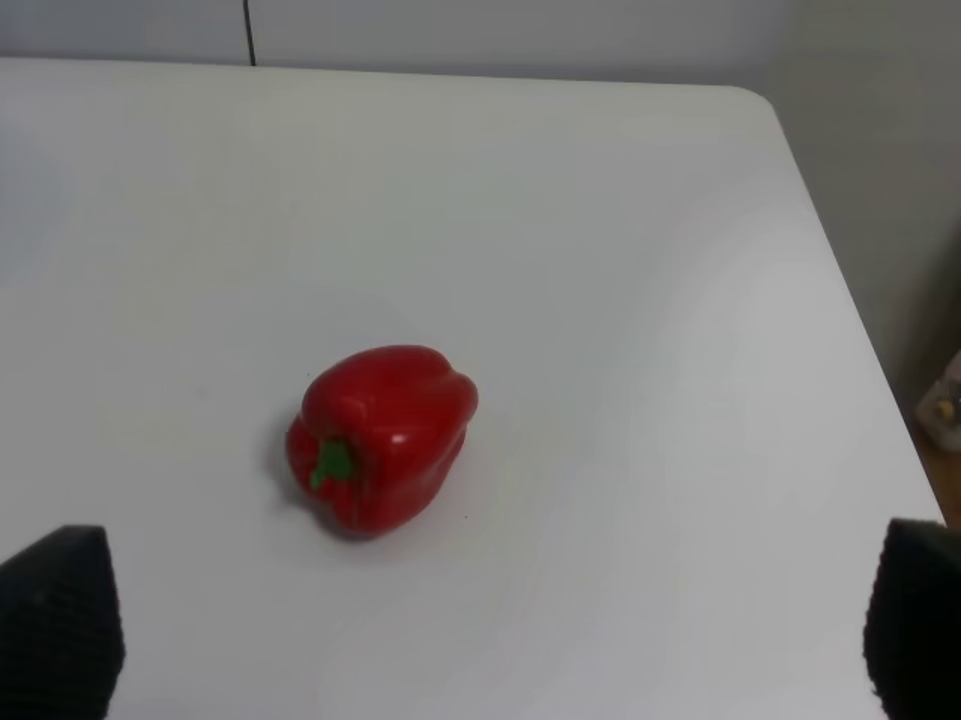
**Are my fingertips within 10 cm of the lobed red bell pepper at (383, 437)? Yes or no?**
No

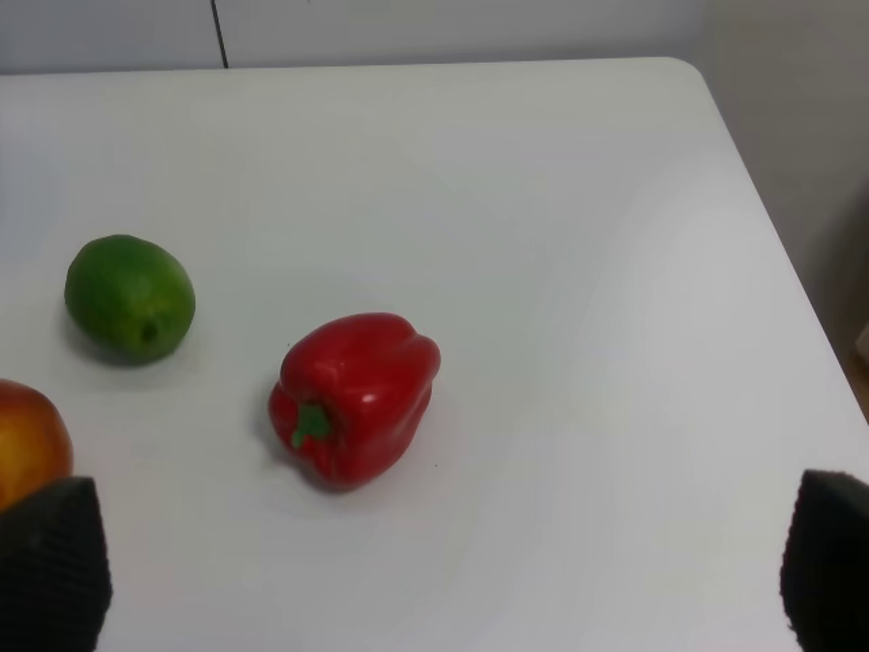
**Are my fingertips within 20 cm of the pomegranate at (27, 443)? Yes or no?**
No

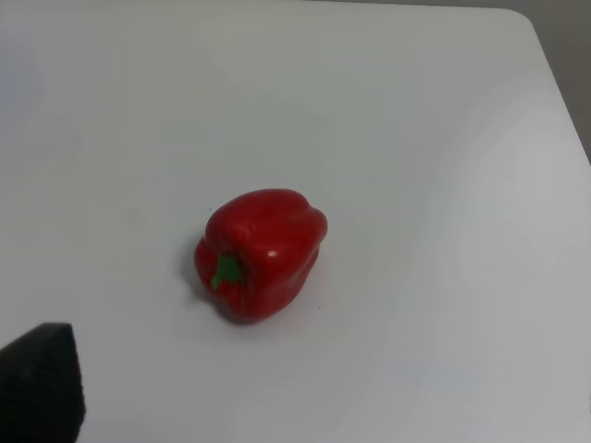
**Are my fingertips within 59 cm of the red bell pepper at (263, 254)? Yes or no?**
Yes

